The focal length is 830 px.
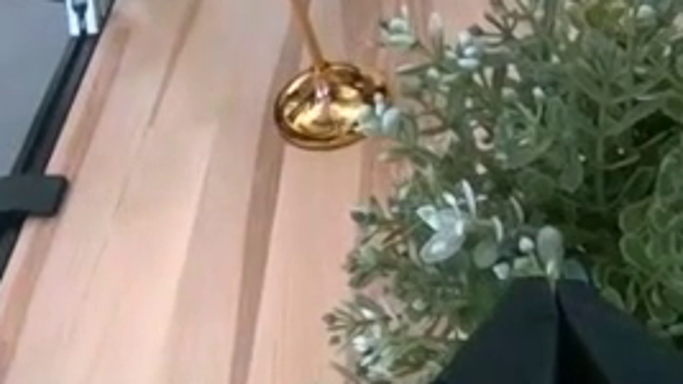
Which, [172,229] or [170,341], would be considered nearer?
[170,341]

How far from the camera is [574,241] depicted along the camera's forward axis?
17.5 centimetres

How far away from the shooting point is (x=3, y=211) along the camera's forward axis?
1.591ft

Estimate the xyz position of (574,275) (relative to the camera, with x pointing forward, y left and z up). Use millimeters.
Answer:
(173, -50, -18)

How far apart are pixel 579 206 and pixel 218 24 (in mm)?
424

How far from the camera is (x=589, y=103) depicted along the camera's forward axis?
17.4 cm

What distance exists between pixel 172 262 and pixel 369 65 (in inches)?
6.42

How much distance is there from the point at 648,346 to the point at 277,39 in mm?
479

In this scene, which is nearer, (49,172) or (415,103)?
(415,103)

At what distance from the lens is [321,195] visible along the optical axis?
1.459 feet

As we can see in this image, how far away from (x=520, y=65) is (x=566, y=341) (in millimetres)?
109

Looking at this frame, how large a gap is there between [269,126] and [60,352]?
0.160m

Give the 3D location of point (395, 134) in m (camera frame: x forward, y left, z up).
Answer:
(0.198, -0.013, 0.014)

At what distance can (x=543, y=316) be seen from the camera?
8.8 centimetres

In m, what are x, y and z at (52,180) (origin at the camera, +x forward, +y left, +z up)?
(0.492, 0.157, 0.007)

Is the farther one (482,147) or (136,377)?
(136,377)

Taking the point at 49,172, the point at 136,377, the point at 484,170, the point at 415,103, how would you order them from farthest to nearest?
the point at 49,172 > the point at 136,377 > the point at 415,103 > the point at 484,170

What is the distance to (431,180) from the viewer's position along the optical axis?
0.188 m

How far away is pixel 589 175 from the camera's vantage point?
0.177 metres

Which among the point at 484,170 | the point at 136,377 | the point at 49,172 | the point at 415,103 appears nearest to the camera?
the point at 484,170

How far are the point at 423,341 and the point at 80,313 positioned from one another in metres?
0.292

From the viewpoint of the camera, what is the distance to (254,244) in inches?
17.14

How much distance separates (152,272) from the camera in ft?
1.442
